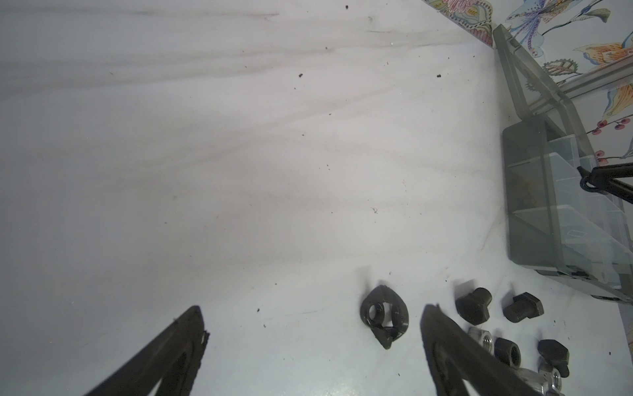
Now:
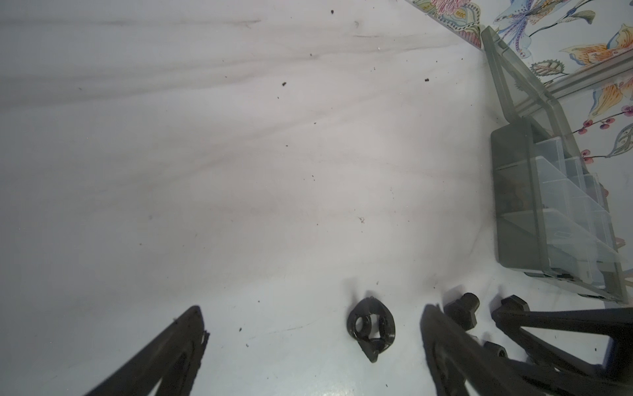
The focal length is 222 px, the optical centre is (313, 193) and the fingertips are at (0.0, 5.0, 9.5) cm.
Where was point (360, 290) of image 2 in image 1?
[373, 279]
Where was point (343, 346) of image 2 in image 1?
[357, 333]
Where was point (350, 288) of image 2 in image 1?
[363, 277]
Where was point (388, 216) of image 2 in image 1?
[401, 208]
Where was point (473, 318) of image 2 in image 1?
[485, 312]
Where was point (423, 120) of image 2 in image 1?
[435, 115]
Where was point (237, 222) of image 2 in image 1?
[254, 207]
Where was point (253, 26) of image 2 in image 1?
[271, 19]
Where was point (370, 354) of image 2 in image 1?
[384, 341]
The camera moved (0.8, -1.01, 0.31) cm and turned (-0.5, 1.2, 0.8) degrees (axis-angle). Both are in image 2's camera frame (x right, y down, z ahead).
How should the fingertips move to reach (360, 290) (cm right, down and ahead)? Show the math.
Match in image 1: (373, 279)
Lens distortion: small
Without the rotation = (373, 279) rotated by (0.5, -1.2, -0.8) degrees = (369, 276)
Disparity in y = 276 − 290 = -14 px
Pixels from centre = 276 − 193 = 83 px
Depth = (focal length × move down − pixels from centre × move ahead) ÷ disparity = (222 × (-1.01) − 83 × 0.31) ÷ (-14) = (-224.22 − 25.73) ÷ (-14) = -249.95 ÷ (-14) = 17.9 cm
Right of the camera ≈ 3.8 cm
Down from the camera ≈ 7.3 cm
From the fingertips = (right, down, depth) − fingertips = (3.8, 7.3, 17.9) − (0.0, 5.0, 9.5) = (3.8, 2.3, 8.4) cm
If I closed now, would that point be between the fingertips? no
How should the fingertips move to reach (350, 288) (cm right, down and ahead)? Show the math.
Match in image 1: (363, 277)
Lens distortion: small
Without the rotation = (363, 277) rotated by (0.5, -1.2, -0.8) degrees = (359, 274)
Disparity in y = 274 − 288 = -14 px
Pixels from centre = 274 − 193 = 81 px
Depth = (focal length × move down − pixels from centre × move ahead) ÷ disparity = (222 × (-1.01) − 81 × 0.31) ÷ (-14) = (-224.22 − 25.11) ÷ (-14) = -249.33 ÷ (-14) = 17.8 cm
Right of the camera ≈ 3.0 cm
Down from the camera ≈ 7.2 cm
From the fingertips = (right, down, depth) − fingertips = (3.0, 7.2, 17.8) − (0.0, 5.0, 9.5) = (3.0, 2.2, 8.3) cm
If I closed now, would that point be between the fingertips? no
